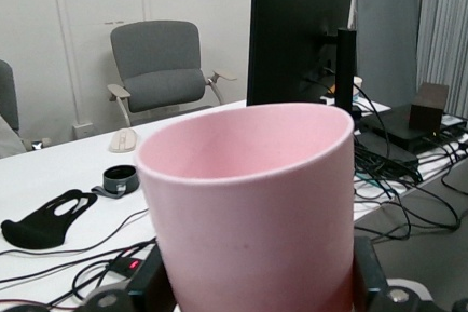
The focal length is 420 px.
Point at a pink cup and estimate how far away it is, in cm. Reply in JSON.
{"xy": [249, 186], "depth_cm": 9.7}
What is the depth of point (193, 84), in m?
2.18
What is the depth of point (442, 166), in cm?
101.8
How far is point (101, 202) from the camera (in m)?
0.84
